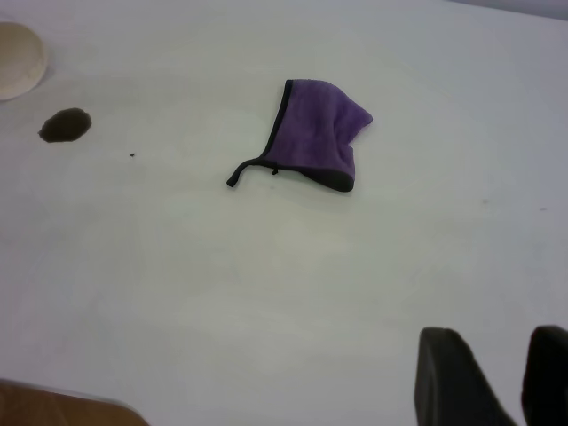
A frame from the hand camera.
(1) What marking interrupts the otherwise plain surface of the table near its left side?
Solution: A dark, roughly oval spot is visible on the table near its left side.
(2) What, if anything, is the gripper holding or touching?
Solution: The gripper does not appear to be holding or touching anything.
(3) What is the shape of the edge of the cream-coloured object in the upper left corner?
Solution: Curved and rounded
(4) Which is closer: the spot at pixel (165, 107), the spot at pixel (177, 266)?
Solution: The spot at pixel (177, 266)
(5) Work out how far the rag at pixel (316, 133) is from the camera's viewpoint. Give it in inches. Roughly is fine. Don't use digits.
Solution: Twenty-two inches
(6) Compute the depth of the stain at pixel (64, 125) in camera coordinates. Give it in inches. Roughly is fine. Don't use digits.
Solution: Twenty-three inches
